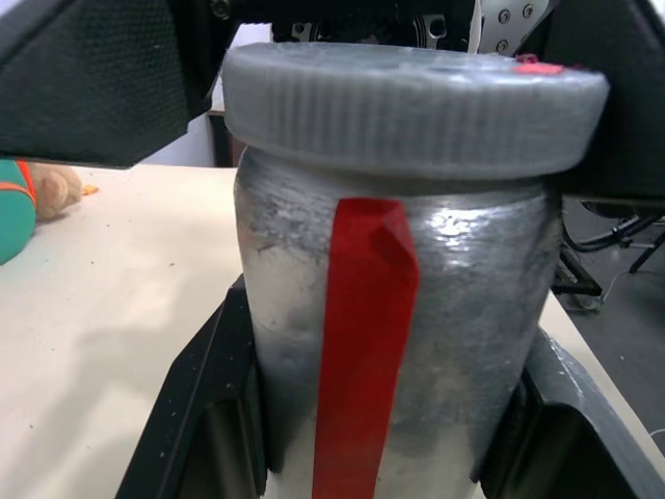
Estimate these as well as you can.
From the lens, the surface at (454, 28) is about 11 cm away.
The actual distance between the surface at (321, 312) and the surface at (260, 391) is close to 2 cm.
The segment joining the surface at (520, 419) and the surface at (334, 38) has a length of 10 cm.
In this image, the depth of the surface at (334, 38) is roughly 11 cm.
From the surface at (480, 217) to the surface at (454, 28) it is 8 cm.
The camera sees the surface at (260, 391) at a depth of 7 cm.
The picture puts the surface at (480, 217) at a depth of 5 cm.
